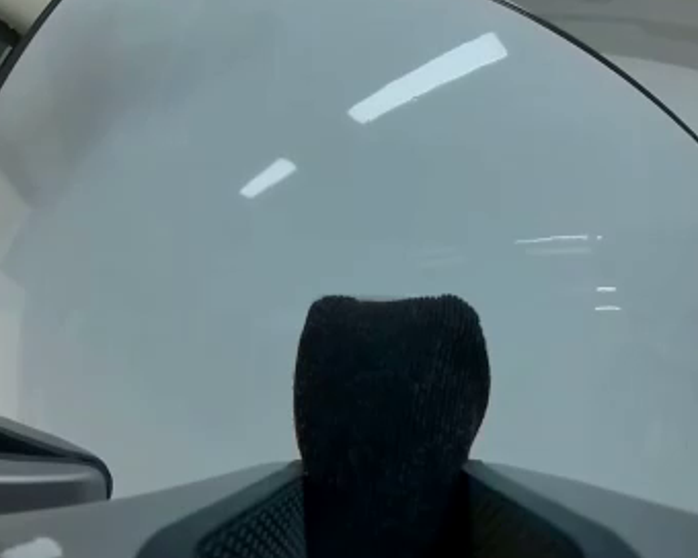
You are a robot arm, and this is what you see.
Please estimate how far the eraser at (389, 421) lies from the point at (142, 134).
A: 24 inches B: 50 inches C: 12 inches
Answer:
C: 12 inches
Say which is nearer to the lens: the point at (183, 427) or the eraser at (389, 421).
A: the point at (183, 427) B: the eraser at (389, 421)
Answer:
B: the eraser at (389, 421)
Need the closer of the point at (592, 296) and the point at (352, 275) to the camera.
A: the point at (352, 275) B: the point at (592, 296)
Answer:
A: the point at (352, 275)
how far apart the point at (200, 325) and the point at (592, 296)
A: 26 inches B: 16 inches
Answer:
B: 16 inches
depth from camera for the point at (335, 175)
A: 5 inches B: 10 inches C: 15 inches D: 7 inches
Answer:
B: 10 inches
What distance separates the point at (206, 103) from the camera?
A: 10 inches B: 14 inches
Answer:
A: 10 inches
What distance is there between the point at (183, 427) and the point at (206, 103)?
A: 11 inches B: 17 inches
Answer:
A: 11 inches
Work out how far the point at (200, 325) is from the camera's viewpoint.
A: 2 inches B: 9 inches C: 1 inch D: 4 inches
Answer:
B: 9 inches
